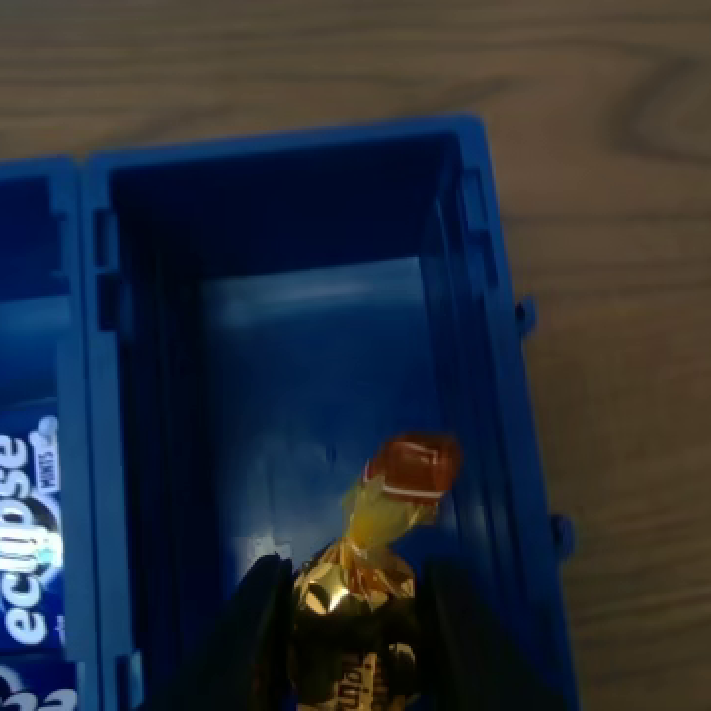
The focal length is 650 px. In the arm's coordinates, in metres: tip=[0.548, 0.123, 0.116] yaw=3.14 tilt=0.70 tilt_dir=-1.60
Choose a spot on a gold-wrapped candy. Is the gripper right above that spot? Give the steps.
Gold-wrapped candy: pixel (370, 563)
Spot straight below the gripper: (371, 560)
Gap right in the image ≈ 0.000 m
Gap up in the image ≈ 0.000 m
Image right, in the arm's axes = (cos(yaw), sin(yaw)) = (cos(3.14), sin(3.14)) = (-1.000, 0.002)
Image up, in the arm's axes = (-sin(yaw), cos(yaw)) = (-0.002, -1.000)
Move = gap right × image right + gap up × image up = 0.000 × (-1.000, 0.002) + 0.000 × (-0.002, -1.000) = (0.000, 0.000) m
Goal = tip + move = (0.548, 0.123) + (0.000, 0.000) = (0.548, 0.123) m
Length of the move = √(0.000² + 0.000²) = 0.000 m
Lined up (within 0.02 m)? 0.000 < 0.02, so yes
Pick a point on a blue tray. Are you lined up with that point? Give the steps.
Blue tray: pixel (502, 397)
Spot straight below the gripper: (371, 560)
Gap right in the image ≈ 0.030 m
Gap up in the image ≈ 0.032 m
Image right, in the arm's axes = (cos(yaw), sin(yaw)) = (cos(3.14), sin(3.14)) = (-1.000, 0.002)
Image up, in the arm's axes = (-sin(yaw), cos(yaw)) = (-0.002, -1.000)
Move = gap right × image right + gap up × image up = 0.030 × (-1.000, 0.002) + 0.032 × (-0.002, -1.000) = (-0.030, -0.032) m
Goal = tip + move = (0.548, 0.123) + (-0.030, -0.032) = (0.518, 0.091) m
Length of the move = √((-0.030)² + (-0.032)²) = 0.044 m
Lined up (within 0.02 m)? 0.044 ≥ 0.02, so no
